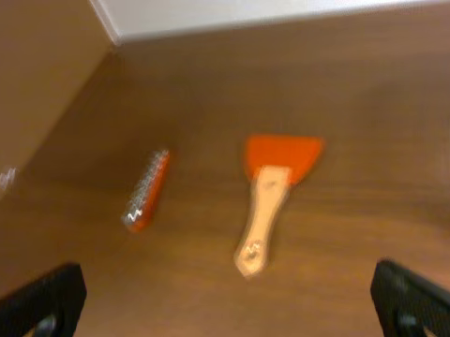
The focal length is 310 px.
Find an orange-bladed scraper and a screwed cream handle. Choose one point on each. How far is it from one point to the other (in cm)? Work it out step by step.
Orange-bladed scraper: pixel (282, 155), depth ≈ 38.6 cm
Screwed cream handle: pixel (270, 183), depth ≈ 35.9 cm
Gap in the image plane ≈ 3.9 cm
Depth gap = 38.6 - 35.9 = 2.7 cm
Distance = √(gap in the image plane² + depth gap²) = √(3.9² + 2.7²) = 4.7 cm
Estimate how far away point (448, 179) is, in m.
0.33
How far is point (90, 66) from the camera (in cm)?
67.5
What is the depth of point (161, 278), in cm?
34.2
